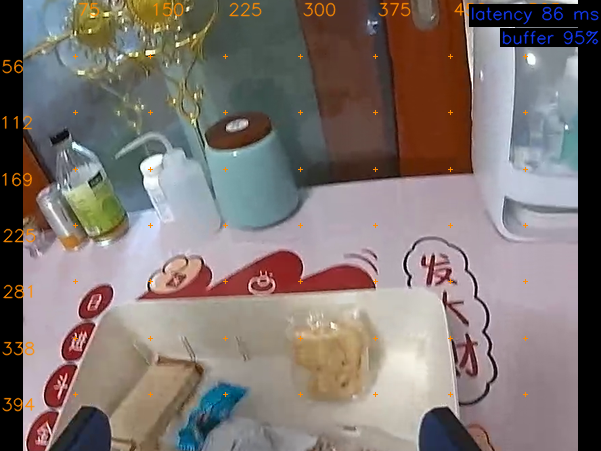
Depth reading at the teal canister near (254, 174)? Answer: Approximately 20.2 inches.
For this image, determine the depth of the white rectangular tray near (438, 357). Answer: Approximately 11.8 inches.
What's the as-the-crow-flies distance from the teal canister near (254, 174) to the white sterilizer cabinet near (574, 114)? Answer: Approximately 15.3 inches.
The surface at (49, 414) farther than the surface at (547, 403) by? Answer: Approximately 2.7 inches.
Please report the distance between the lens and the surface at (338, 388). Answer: Approximately 13.0 inches.
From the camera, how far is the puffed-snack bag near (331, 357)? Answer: Approximately 12.8 inches.
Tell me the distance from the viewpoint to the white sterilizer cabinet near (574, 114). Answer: Approximately 14.4 inches.
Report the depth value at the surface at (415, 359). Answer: Approximately 14.2 inches.
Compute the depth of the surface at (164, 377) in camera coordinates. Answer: Approximately 14.6 inches.
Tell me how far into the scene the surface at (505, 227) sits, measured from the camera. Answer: Approximately 17.8 inches.
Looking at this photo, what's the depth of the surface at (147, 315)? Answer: Approximately 14.7 inches.
